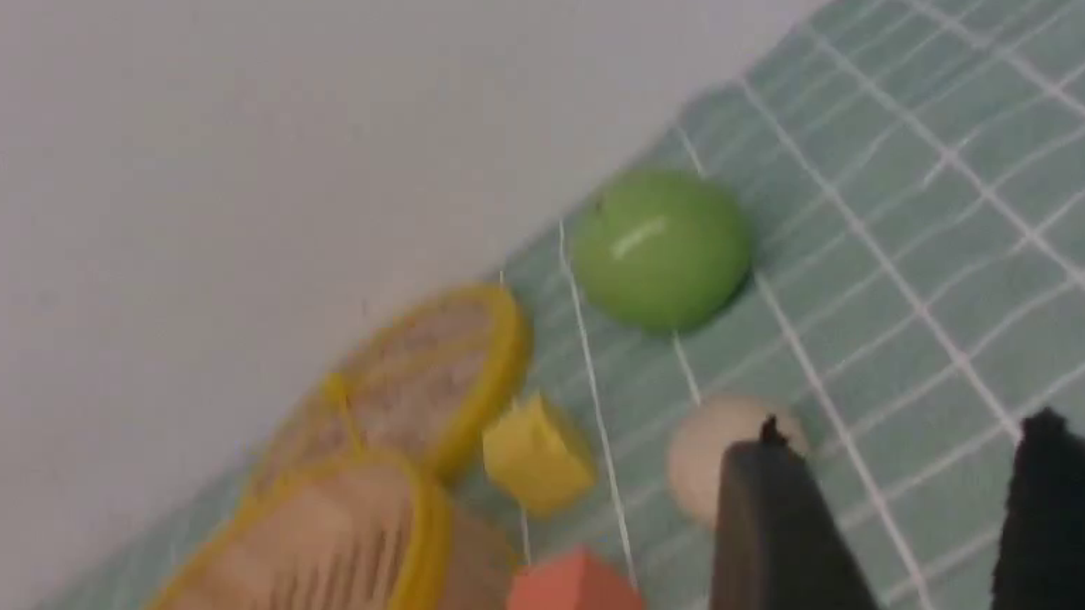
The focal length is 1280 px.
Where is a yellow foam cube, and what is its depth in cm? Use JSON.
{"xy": [536, 452], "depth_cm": 46.7}
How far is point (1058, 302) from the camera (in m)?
0.39
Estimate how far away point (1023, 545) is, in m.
0.11
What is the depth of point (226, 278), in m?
0.67
